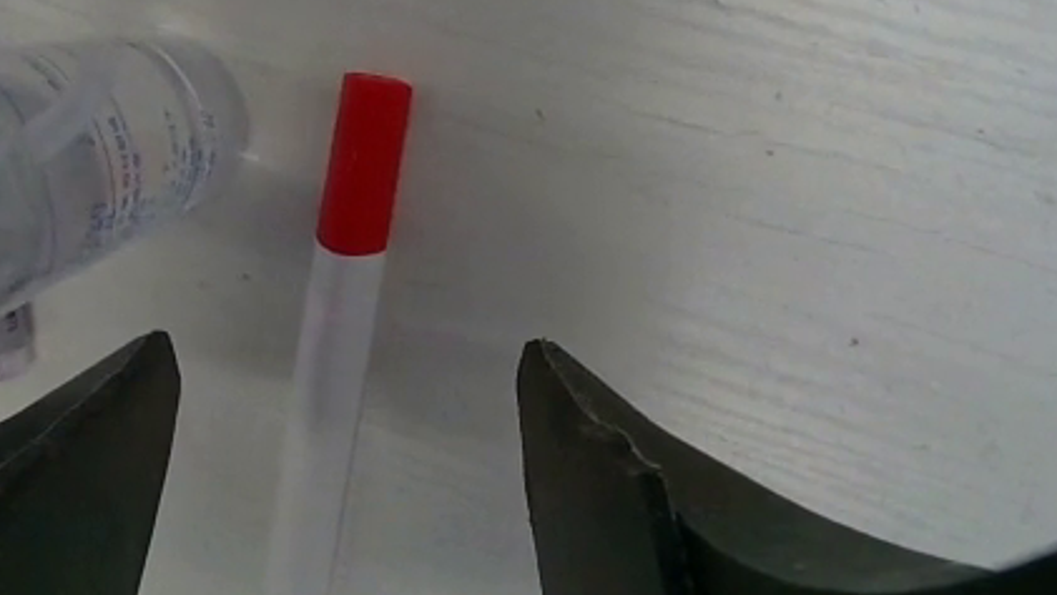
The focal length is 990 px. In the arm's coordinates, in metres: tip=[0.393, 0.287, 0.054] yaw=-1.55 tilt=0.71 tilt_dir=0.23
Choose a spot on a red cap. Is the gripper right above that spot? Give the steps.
Red cap: at (367, 166)
Spot straight below the gripper: (384, 311)
Gap right in the picture ~ -0.002 m
Gap up in the picture ~ 0.028 m
Picture right, in the arm's axes = (cos(yaw), sin(yaw)) = (cos(-1.55), sin(-1.55)) = (0.021, -1.000)
Picture up, in the arm's axes = (-sin(yaw), cos(yaw)) = (1.000, 0.021)
Move = gap right * picture right + gap up * picture up = -0.002 * (0.021, -1.000) + 0.028 * (1.000, 0.021) = (0.028, 0.003) m
Target = tip + move = (0.393, 0.287) + (0.028, 0.003) = (0.421, 0.290) m
Distance to move = sqrt(0.028**2 + 0.003**2) = 0.028 m
Lined up (within 0.02 m)? 0.028 >= 0.02, so no
